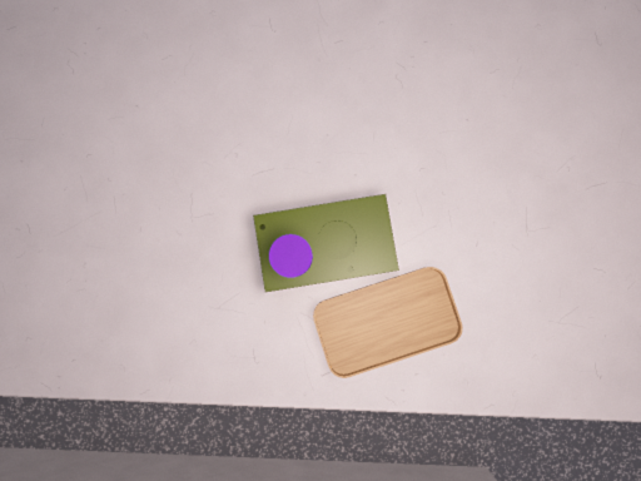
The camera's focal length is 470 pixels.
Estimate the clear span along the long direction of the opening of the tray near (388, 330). Roughly 15.4 cm
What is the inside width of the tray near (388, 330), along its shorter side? Roughly 8.6 cm
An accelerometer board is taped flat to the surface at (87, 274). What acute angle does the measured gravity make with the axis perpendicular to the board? Roughly 0°
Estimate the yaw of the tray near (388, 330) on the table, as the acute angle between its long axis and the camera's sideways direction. Roughly 18°
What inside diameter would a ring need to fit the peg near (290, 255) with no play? Roughly 4.3 cm
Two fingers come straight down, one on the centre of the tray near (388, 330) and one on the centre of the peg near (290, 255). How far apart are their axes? Roughly 12.9 cm
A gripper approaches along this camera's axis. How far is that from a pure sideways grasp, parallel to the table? Roughly 86°
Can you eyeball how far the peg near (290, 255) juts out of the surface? Roughly 4.6 cm
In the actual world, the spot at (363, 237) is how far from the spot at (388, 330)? Roughly 11.5 cm
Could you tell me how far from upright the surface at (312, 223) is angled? Roughly 90°
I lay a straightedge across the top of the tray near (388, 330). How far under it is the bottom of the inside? Roughly 1.1 cm
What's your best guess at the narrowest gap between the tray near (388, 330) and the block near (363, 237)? Roughly 0.7 cm
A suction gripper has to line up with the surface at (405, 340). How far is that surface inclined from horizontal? Roughly 0°
